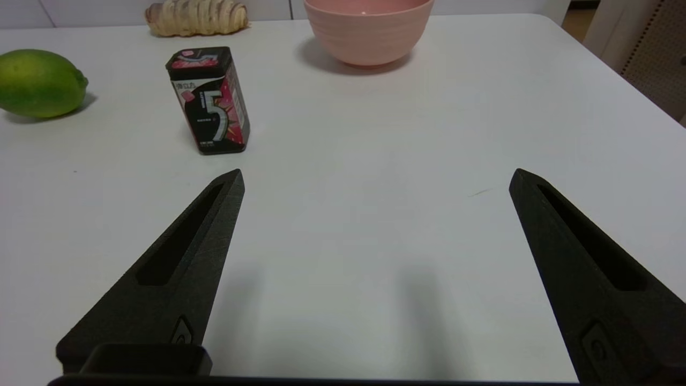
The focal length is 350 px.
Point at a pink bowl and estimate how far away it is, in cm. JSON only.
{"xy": [367, 30], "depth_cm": 35.3}
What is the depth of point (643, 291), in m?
0.072
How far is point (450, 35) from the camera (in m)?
0.495
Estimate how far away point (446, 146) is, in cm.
30.7
